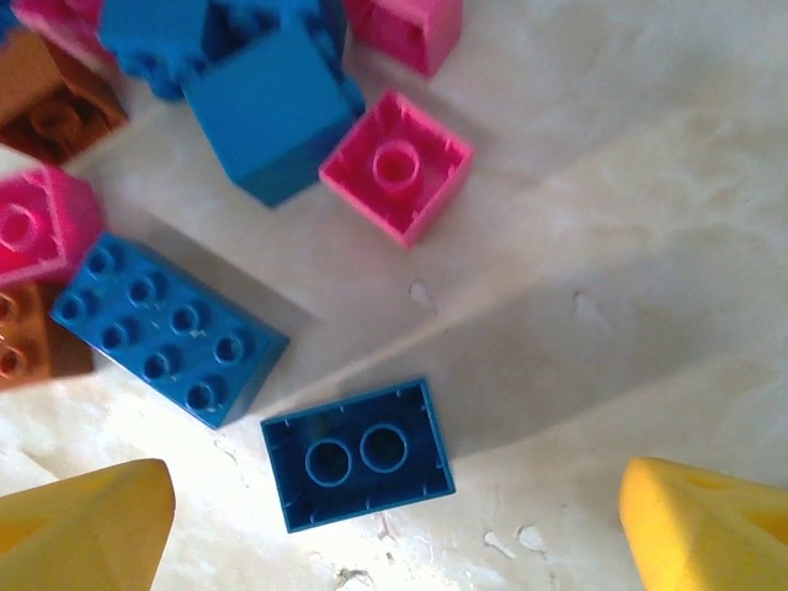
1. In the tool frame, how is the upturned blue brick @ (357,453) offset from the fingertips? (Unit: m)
Move 0.011 m to the left, 0.027 m down and 0.037 m forward.
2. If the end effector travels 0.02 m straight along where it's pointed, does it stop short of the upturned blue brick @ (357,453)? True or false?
true
